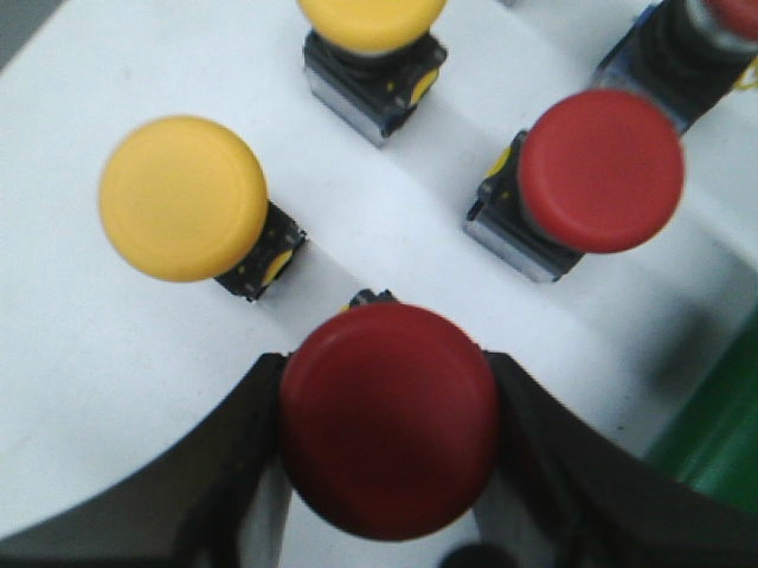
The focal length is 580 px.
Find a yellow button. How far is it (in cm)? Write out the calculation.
Pixel: (182, 184)
Opposite edges: (100, 198), (267, 198)
Span in pixels = 267 - 100 = 167 px
Physical span: about 3.7 cm
Depth = focal length * physical span / span in pixels = 580 * 3.7 / 167 = 12.9 cm
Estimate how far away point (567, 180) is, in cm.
13.5
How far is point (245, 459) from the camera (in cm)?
8.0
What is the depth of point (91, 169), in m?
0.21
